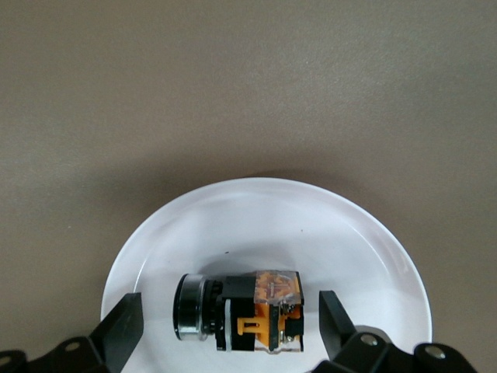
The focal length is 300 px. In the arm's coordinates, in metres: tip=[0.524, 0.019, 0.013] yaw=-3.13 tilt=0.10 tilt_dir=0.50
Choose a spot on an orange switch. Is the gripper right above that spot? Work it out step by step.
Orange switch: pixel (247, 315)
Going straight down, the gripper lands at: (230, 297)
Error right in the picture ≈ 0.011 m
Error up in the picture ≈ -0.001 m
Picture right, in the arm's axes = (cos(yaw), sin(yaw)) = (cos(-3.13), sin(-3.13)) = (-1.000, -0.012)
Picture up, in the arm's axes = (-sin(yaw), cos(yaw)) = (0.012, -1.000)
Move = error right × picture right + error up × picture up = 0.011 × (-1.000, -0.012) + (-0.001) × (0.012, -1.000) = (-0.011, 0.001) m
Goal = tip + move = (0.524, 0.019) + (-0.011, 0.001) = (0.513, 0.020) m
Length of the move = √((-0.011)² + 0.001²) = 0.011 m
Lined up (within 0.02 m)? 0.011 < 0.02, so yes
